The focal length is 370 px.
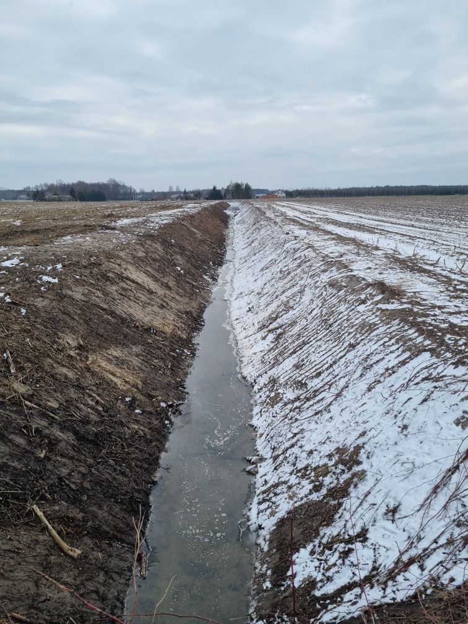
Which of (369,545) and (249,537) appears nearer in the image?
(369,545)

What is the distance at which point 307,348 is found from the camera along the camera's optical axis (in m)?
10.3

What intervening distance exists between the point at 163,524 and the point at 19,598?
264cm

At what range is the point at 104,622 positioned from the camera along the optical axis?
4926 mm

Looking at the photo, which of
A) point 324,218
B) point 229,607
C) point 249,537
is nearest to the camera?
point 229,607

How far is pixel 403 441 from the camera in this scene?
5.61 m

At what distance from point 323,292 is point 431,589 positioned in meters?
9.22

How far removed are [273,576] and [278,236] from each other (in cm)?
2099

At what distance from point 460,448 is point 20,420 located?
6.68 metres

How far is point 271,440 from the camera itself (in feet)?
27.1

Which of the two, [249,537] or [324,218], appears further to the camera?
[324,218]

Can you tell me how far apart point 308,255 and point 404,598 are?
13957 millimetres

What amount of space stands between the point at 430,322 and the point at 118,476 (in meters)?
6.95

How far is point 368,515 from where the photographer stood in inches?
197

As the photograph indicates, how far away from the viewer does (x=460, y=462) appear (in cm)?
473

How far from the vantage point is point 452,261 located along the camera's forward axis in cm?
1362

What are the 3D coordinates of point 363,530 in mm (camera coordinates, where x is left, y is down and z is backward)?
(-1729, 2924, -4934)

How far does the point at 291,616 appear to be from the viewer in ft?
15.6

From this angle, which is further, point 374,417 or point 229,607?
point 374,417

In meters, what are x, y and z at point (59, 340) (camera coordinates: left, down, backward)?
(4.07, 0.67, -8.57)

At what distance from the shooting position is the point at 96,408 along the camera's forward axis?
773 centimetres

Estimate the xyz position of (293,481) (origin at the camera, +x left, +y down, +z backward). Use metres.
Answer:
(-1.07, 3.06, -6.66)

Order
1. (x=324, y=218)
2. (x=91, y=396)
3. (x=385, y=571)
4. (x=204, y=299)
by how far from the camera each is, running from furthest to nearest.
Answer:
(x=324, y=218)
(x=204, y=299)
(x=91, y=396)
(x=385, y=571)
